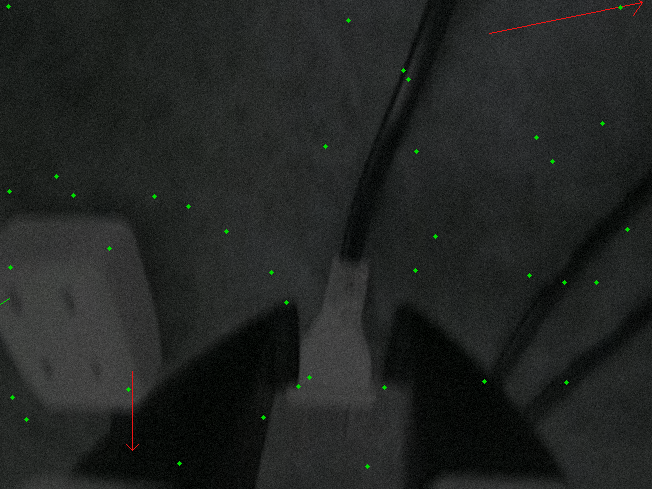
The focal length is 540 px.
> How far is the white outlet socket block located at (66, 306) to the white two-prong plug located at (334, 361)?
~0.07 m
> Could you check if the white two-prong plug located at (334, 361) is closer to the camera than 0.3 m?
yes
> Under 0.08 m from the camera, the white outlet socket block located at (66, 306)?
no
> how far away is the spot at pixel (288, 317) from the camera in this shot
~0.13 m
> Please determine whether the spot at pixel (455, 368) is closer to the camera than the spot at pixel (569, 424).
yes
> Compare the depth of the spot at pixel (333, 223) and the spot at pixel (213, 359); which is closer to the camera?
the spot at pixel (213, 359)
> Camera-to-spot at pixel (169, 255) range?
~0.15 m
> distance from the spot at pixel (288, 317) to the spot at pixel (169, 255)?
~0.04 m
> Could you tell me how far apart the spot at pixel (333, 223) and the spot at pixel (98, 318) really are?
~0.06 m
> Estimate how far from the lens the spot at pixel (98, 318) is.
~0.13 m
